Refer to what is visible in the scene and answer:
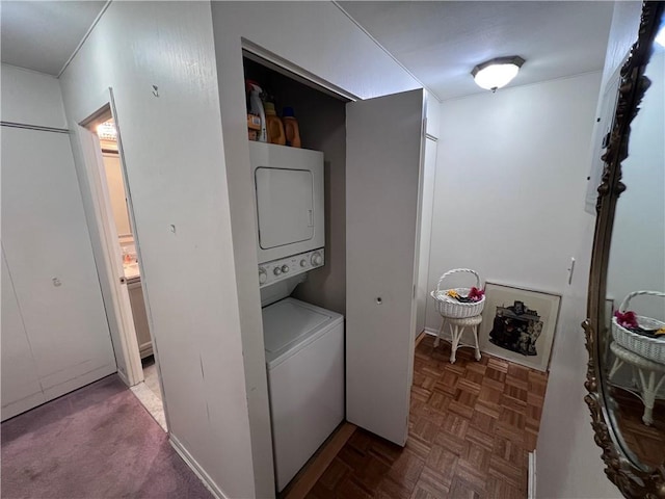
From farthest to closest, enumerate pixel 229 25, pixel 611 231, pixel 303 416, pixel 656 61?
pixel 303 416 > pixel 229 25 > pixel 611 231 > pixel 656 61

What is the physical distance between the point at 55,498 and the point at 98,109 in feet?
6.85

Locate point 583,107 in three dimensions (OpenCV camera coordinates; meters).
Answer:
(1.78, -1.01, 1.87)

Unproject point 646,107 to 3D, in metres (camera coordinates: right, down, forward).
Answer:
(0.64, -0.29, 0.54)

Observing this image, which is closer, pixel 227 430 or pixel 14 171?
pixel 227 430

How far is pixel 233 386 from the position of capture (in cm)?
108

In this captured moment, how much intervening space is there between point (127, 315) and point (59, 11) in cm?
187

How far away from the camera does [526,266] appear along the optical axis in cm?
227

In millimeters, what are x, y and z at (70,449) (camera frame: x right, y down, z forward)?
(-1652, 1260, 1660)

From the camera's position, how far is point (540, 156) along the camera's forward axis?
2.07 m

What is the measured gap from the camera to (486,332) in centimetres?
252

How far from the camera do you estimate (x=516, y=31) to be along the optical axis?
134cm

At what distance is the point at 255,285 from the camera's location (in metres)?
0.99

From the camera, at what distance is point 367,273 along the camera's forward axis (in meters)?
1.50

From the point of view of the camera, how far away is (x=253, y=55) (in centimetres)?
93

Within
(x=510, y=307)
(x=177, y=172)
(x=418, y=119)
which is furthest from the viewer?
(x=510, y=307)

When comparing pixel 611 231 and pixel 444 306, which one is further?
pixel 444 306

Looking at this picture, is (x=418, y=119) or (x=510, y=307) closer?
(x=418, y=119)

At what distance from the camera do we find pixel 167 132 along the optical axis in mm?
1008

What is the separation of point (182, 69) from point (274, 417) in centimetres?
146

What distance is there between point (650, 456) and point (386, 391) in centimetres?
127

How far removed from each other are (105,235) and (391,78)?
2264 millimetres

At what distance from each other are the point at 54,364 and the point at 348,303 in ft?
7.65
